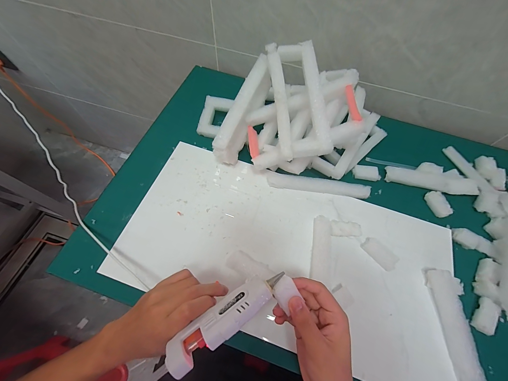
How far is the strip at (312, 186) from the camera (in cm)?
46.4
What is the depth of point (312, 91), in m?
0.368
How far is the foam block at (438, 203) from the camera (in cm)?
46.9
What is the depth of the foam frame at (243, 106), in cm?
44.6
